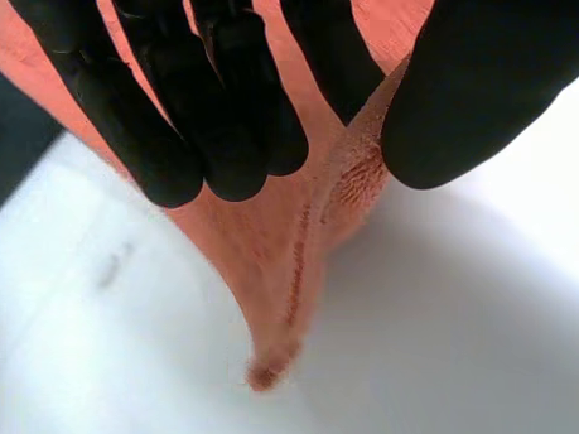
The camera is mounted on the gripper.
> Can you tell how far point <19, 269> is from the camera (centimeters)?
25.3
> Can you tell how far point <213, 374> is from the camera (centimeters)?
20.4
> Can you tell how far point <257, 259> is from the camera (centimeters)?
21.2
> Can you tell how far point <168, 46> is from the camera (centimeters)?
12.0
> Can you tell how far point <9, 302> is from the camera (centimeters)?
24.9
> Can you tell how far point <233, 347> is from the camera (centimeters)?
20.5
